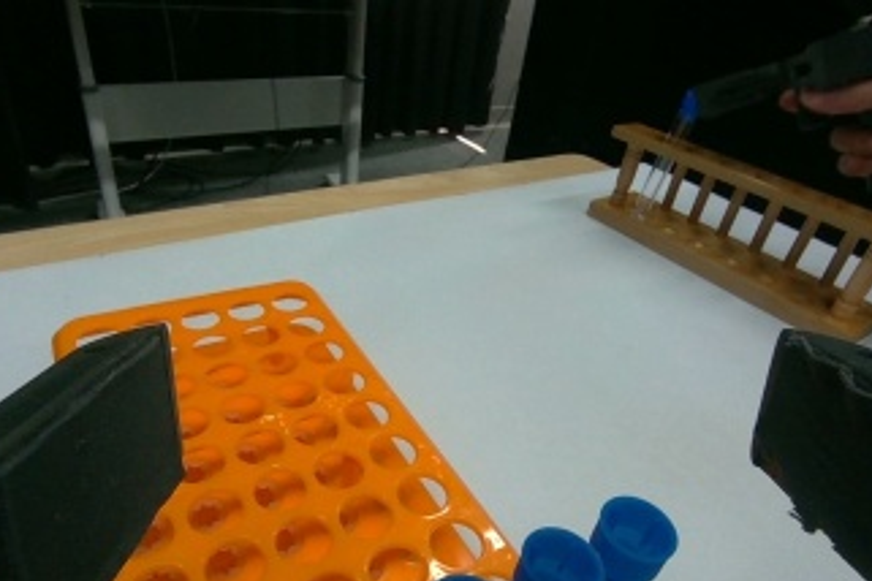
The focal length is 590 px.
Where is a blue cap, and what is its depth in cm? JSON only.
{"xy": [560, 576], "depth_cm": 11.8}
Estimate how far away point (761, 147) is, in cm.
105.6
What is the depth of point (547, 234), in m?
0.516
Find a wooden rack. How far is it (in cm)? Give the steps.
Pixel: (824, 305)
Endpoints: (733, 291), (776, 177)
Apparent size = √((776 - 733)² + (291 - 177)²) = 122 px
Physical size ≈ 8.9 cm
Depth = focal length × physical size / apparent size = 590 × 8.9 / 122 = 43.0 cm
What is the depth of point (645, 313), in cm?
42.5
